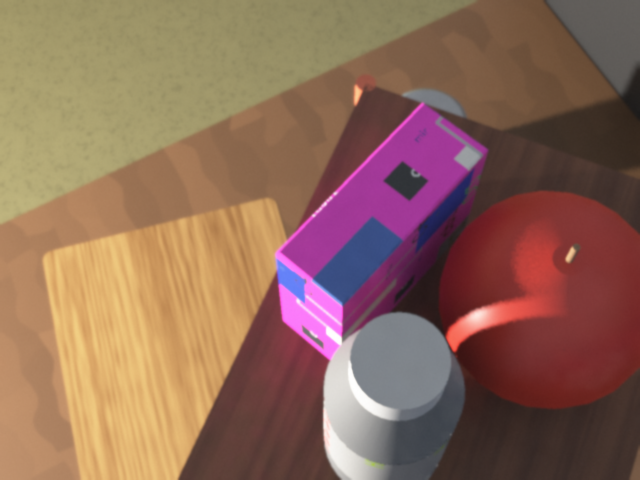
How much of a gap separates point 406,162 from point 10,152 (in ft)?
5.592

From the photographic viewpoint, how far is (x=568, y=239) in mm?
345

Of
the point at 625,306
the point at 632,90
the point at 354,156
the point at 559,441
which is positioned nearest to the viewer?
the point at 625,306

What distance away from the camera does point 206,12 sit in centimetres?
207.6

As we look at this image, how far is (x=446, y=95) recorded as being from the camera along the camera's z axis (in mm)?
839

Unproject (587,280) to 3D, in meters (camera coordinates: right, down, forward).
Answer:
(0.089, 0.013, 0.339)

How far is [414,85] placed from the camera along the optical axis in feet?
3.237

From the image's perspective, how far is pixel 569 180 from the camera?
0.436 metres

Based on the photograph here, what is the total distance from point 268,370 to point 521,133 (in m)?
0.619

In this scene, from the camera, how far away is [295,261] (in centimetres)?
34.7

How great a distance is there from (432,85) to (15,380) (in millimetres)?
470

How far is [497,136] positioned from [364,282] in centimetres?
13.3

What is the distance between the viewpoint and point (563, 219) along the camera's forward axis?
13.77 inches

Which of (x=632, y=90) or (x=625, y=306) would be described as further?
(x=632, y=90)

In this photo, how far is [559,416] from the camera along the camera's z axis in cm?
39.4

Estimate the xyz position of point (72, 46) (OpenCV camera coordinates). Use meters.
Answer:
(-0.495, -0.387, 2.044)

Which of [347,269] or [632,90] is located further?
[632,90]

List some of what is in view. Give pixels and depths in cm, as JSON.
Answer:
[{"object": "bottle", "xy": [391, 400], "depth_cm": 29.8}]
